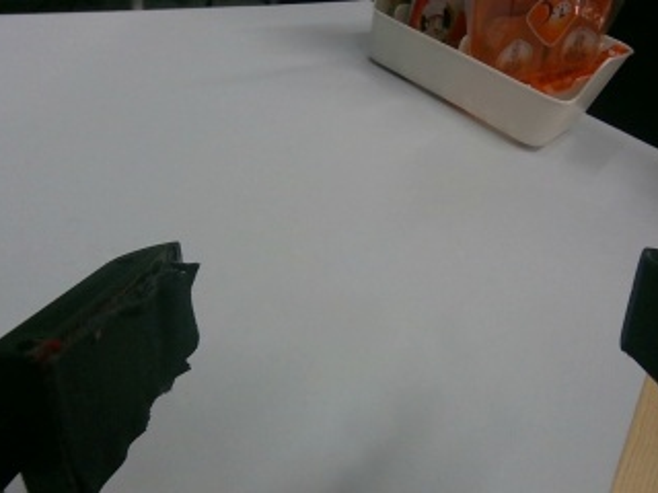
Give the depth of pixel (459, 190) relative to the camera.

about 12.7 inches

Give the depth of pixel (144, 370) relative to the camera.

about 3.0 inches

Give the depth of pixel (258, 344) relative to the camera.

about 7.6 inches

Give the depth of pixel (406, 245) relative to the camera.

about 10.4 inches

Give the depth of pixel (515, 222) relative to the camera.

about 12.1 inches

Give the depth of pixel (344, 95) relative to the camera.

about 15.7 inches

